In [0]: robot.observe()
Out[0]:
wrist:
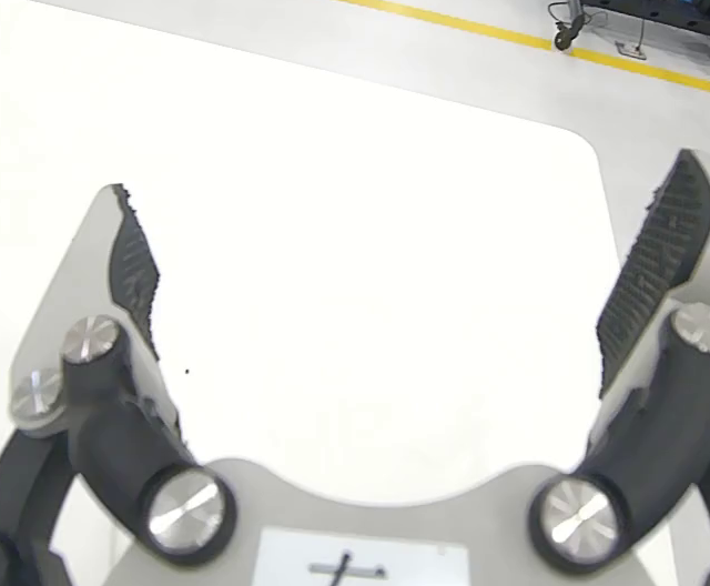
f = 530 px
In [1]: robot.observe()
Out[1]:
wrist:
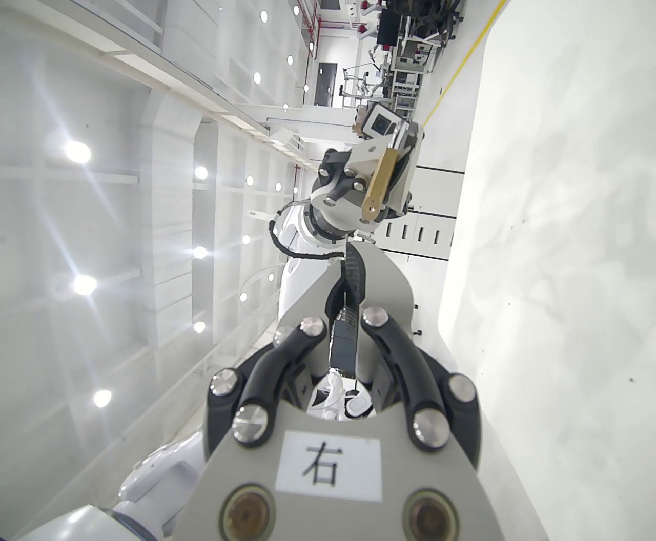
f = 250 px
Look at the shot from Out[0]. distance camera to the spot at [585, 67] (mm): 1884
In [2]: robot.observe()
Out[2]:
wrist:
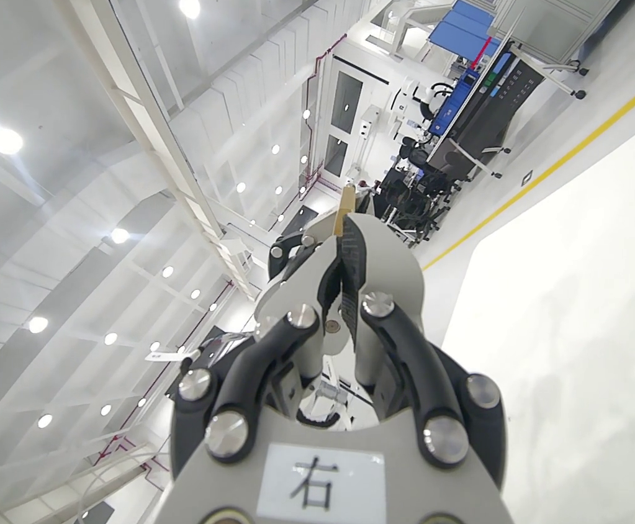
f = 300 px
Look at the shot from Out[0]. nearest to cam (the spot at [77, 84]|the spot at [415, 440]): spot at [415, 440]
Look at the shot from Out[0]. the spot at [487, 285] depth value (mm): 365
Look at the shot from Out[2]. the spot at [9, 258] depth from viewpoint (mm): 2554
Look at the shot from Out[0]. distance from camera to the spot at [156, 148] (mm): 381
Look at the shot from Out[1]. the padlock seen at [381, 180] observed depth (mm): 148
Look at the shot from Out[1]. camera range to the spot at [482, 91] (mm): 434
